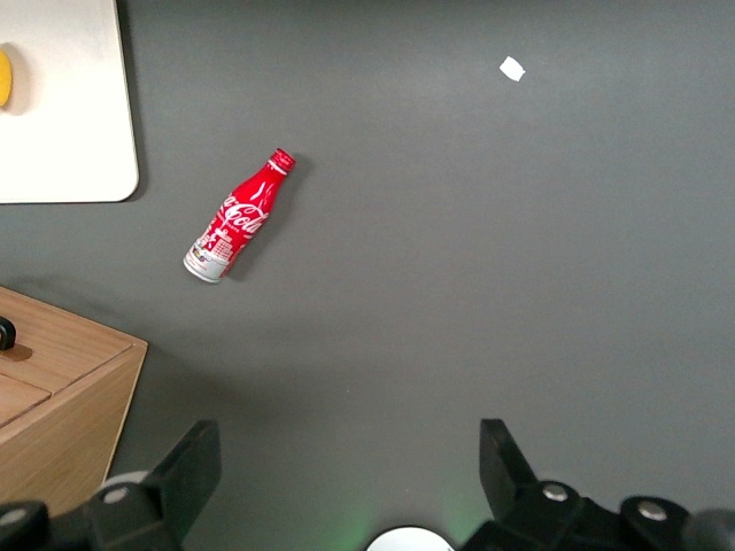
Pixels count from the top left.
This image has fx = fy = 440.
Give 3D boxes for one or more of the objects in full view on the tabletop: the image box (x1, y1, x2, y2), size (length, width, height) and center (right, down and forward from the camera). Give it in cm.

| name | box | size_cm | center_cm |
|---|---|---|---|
| red coca-cola bottle | [184, 149, 295, 282] | [18.0, 5.1, 5.6] | [-15.1, -7.5, 55.0] |

